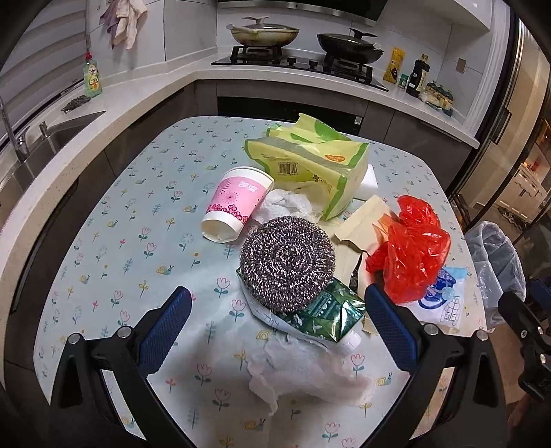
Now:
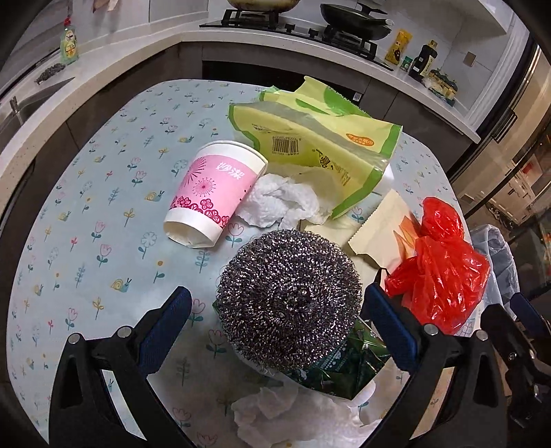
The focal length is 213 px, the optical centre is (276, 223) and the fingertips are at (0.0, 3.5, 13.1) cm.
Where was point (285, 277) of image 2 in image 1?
[280, 241]
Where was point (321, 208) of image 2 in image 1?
[314, 211]
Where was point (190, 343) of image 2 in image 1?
[216, 311]
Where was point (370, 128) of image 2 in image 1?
[345, 148]
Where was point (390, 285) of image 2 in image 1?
[370, 264]
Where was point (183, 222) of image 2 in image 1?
[217, 219]
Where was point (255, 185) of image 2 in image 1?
[265, 196]
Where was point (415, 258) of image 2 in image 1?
[385, 240]
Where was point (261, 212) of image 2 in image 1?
[270, 216]
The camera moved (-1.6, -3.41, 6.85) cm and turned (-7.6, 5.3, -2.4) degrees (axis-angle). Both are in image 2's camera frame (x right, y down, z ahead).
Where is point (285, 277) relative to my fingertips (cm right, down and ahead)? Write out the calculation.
Match in image 1: (280, 241)
Lens distortion: small
Corrected for the turn = (280, 241) rotated by (7.6, -5.3, 2.4) degrees = (260, 212)
Parallax in y = 212 - 277 = -65 px
Pixels from centre = 212 - 223 = -11 px
Depth = (focal length × move down - pixels from centre × move ahead) / parallax = (213 × (-3.41) - (-11) × 6.85) / (-65) = (-726.33 - (-75.35)) / (-65) = -650.98 / (-65) = 10.0 cm
Right of the camera = (x - centre x) × depth / focal length = (285 - 276) × 10.0 / 213 = 0.4 cm
Down from the camera = (y - centre y) × depth / focal length = (277 - 223) × 10.0 / 213 = 2.5 cm
From the fingertips = (right, down, depth) - fingertips = (0.4, 2.5, 10.0) - (0.0, 3.5, 13.1) = (0.4, -1.0, -3.1) cm
Between the fingers? maybe
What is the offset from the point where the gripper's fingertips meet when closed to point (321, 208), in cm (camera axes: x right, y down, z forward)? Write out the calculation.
Match in image 1: (314, 211)
Lens distortion: small
Corrected for the turn = (314, 211) rotated by (7.6, -5.3, 2.4) degrees = (295, 184)
Parallax in x = 295 - 321 = -26 px
Pixels from centre = 295 - 276 = 19 px
Depth = (focal length × move right - pixels from centre × move ahead) / parallax = (213 × (-1.6) - 19 × 6.85) / (-26) = (-340.8 - 130.15) / (-26) = -470.95 / (-26) = 18.1 cm
Right of the camera = (x - centre x) × depth / focal length = (321 - 276) × 18.1 / 213 = 3.8 cm
Down from the camera = (y - centre y) × depth / focal length = (208 - 223) × 18.1 / 213 = -1.3 cm
From the fingertips = (right, down, depth) - fingertips = (3.8, -1.3, 18.1) - (0.0, 3.5, 13.1) = (3.8, -4.8, 5.0) cm
Between the fingers? no
